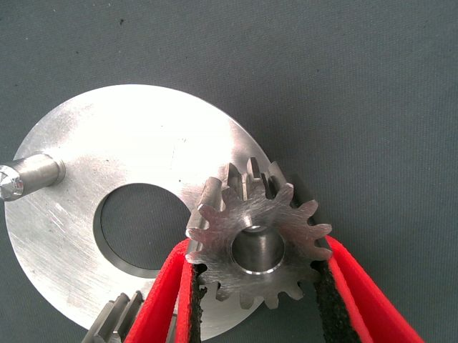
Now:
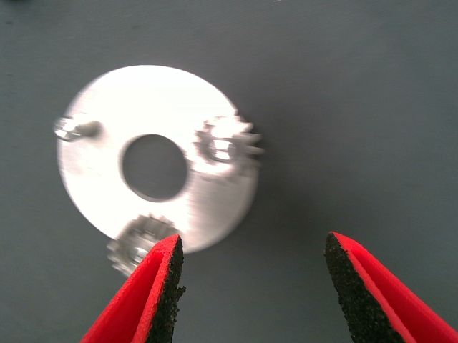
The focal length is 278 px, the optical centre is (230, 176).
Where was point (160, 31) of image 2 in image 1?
[151, 35]
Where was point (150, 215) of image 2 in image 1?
[138, 294]
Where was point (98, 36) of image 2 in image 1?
[63, 45]
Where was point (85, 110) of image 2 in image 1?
[43, 149]
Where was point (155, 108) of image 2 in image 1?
[144, 143]
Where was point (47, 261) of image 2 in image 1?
out of view
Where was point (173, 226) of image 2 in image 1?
hidden
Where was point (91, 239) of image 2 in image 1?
[55, 328]
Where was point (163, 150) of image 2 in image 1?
[157, 202]
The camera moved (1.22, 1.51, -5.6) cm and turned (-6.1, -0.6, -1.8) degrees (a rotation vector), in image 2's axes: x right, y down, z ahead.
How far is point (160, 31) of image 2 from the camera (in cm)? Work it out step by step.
Same point in image 1: (151, 35)
Lens distortion: small
Without the rotation = (151, 35) rotated by (6.1, 0.6, 1.8) degrees = (154, -7)
Parallax in y = -7 - 31 = -38 px
Pixels from centre = -7 - 176 = -183 px
Depth = (focal length × move down - pixels from centre × move ahead) / parallax = (278 × 1.51 - (-183) × (-5.6)) / (-38) = (419.78 - 1024.8) / (-38) = -605.02 / (-38) = 15.9 cm
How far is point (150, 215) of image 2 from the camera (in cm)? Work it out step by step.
Same point in image 1: (138, 294)
Lens distortion: small
Without the rotation = (138, 294) rotated by (6.1, 0.6, 1.8) degrees = (142, 257)
Parallax in y = 257 - 215 = 42 px
Pixels from centre = 257 - 176 = 81 px
Depth = (focal length × move down - pixels from centre × move ahead) / parallax = (278 × 1.51 - 81 × (-5.6)) / 42 = (419.78 - (-453.6)) / 42 = 873.38 / 42 = 20.8 cm
